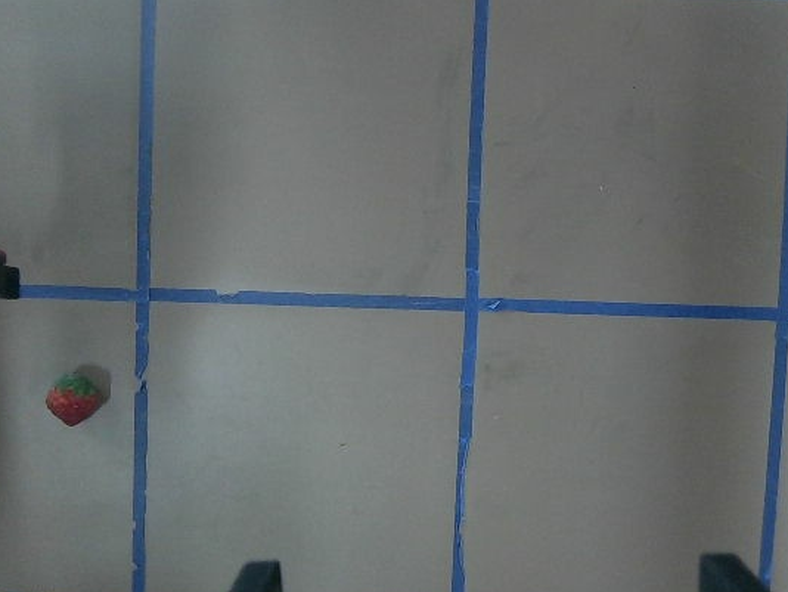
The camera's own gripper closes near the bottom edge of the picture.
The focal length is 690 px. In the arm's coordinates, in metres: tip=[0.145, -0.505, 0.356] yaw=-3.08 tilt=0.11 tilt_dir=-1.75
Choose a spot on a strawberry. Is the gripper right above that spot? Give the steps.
Strawberry: pixel (73, 399)
Going straight down, the gripper lands at: (444, 406)
Gap right in the picture ≈ -0.262 m
Gap up in the picture ≈ 0.016 m
Picture right, in the arm's axes = (cos(yaw), sin(yaw)) = (cos(-3.08), sin(-3.08)) = (-0.998, -0.062)
Picture up, in the arm's axes = (-sin(yaw), cos(yaw)) = (0.062, -0.998)
Move = gap right · picture right + gap up · picture up = -0.262 · (-0.998, -0.062) + 0.016 · (0.062, -0.998) = (0.262, 0.000) m
Goal = tip + move = (0.145, -0.505) + (0.262, 0.000) = (0.407, -0.505) m
Distance to move = √(0.262² + 0.000²) = 0.262 m
Lined up (within 0.02 m)? 0.262 ≥ 0.02, so no
